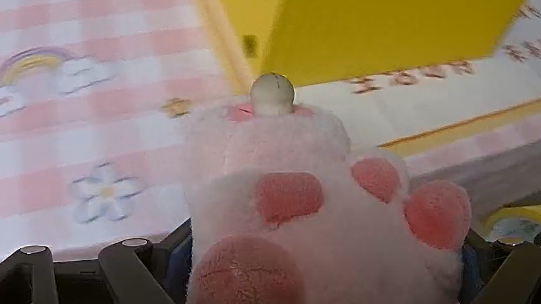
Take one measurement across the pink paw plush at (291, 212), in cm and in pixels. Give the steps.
Actual size ≈ 7.1 cm
Edge pixels: (190, 213), (472, 211)
Apparent size = √((472 − 190)² + (213 − 211)²) = 282 px
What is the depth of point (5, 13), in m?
0.305
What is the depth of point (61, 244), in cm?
21.5
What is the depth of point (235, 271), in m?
0.088
